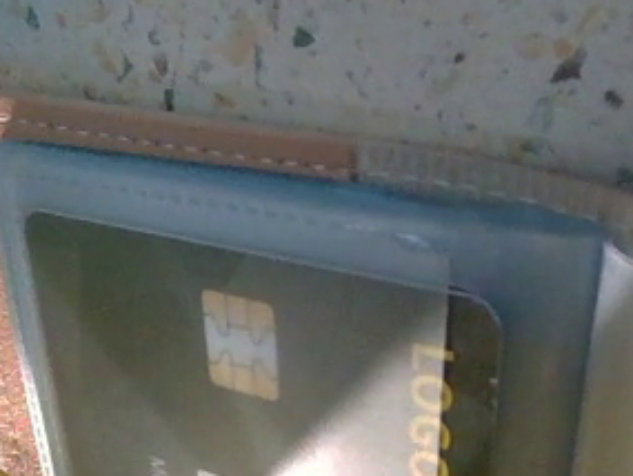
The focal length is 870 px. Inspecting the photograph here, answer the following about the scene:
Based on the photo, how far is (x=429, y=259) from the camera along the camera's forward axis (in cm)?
7.7

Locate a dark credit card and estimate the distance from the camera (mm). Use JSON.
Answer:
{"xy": [258, 392], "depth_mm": 92}

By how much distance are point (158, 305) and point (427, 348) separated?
3.3cm

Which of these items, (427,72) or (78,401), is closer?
(427,72)

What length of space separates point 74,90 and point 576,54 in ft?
0.195

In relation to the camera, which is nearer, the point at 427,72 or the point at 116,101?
the point at 427,72

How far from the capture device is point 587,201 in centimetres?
7.3

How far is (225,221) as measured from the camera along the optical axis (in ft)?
0.290

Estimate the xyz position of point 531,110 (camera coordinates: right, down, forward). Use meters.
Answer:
(0.019, -0.011, 0.075)

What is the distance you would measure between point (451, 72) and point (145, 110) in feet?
0.121

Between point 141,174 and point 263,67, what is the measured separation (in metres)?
0.017

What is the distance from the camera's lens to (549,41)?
0.239 feet

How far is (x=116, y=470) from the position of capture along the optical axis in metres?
0.110

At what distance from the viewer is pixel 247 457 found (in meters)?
0.096

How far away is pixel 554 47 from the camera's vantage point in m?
0.073

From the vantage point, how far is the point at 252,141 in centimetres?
9.0

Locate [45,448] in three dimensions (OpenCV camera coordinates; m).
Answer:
(-0.038, 0.029, 0.121)
